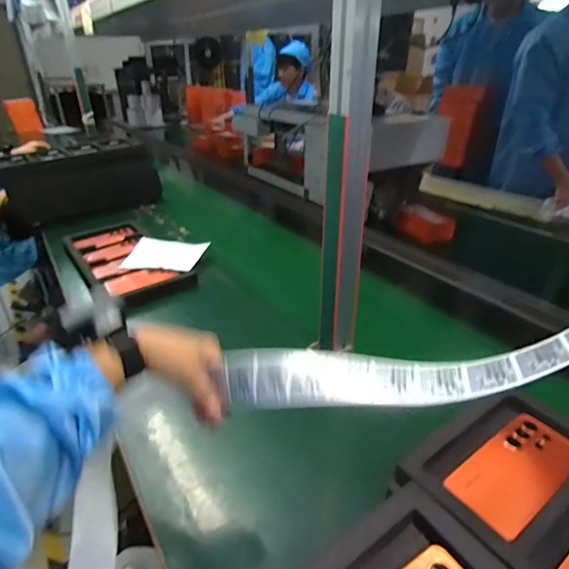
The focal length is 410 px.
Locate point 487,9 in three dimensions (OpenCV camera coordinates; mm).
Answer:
(829, -1123, 1660)

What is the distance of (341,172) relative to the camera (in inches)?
21.85

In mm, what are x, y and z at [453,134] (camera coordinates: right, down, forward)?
(740, -657, 1774)

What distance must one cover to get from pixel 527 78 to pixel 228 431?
5.382 feet

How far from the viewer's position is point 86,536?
413 millimetres

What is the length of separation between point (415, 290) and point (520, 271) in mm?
552

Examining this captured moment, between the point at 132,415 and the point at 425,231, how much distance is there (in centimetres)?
94.7

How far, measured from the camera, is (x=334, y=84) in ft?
1.704

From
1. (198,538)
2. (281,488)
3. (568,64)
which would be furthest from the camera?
(568,64)

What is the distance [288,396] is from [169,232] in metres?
1.087

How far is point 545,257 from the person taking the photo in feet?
4.140

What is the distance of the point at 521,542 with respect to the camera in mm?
385

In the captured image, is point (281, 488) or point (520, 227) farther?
point (520, 227)

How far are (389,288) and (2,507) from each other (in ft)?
5.614

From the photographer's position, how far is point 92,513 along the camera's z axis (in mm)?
420

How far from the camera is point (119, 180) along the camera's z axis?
1.541 m

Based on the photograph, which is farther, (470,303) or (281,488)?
(470,303)

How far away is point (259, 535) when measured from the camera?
20.06 inches

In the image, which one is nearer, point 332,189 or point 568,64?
point 332,189

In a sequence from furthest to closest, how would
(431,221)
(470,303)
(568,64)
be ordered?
(470,303)
(568,64)
(431,221)

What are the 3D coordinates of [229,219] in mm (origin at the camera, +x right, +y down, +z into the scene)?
(-255, -298, 1873)

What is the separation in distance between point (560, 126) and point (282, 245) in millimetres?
1189

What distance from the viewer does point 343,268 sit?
0.623m
